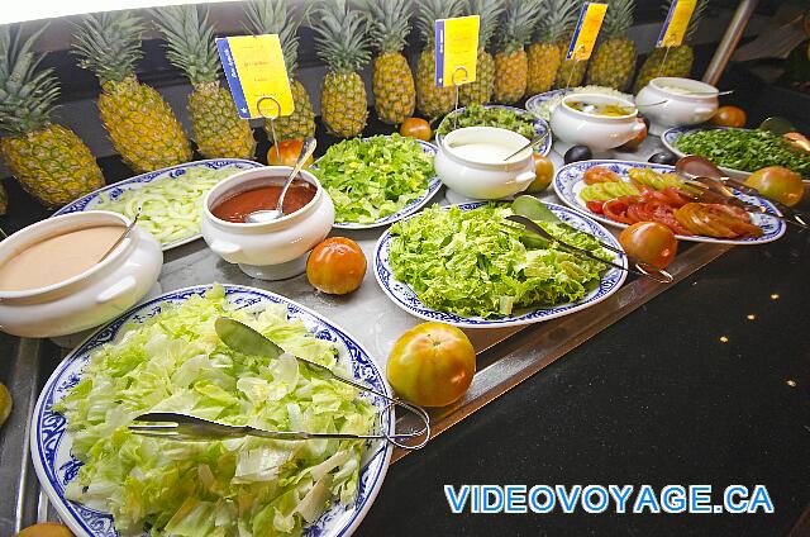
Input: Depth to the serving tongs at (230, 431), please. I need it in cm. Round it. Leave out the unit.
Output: 44
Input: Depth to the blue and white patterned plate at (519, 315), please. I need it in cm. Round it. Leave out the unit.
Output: 63
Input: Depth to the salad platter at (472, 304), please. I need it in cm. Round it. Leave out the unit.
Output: 63
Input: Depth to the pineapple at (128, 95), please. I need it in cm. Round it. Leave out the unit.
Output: 79
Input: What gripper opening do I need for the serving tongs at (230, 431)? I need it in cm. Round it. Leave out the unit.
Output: 8
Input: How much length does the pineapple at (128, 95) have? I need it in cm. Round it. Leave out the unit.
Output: 25
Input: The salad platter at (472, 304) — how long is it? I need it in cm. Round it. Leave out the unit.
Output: 32
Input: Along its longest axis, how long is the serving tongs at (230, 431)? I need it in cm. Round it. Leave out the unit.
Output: 25
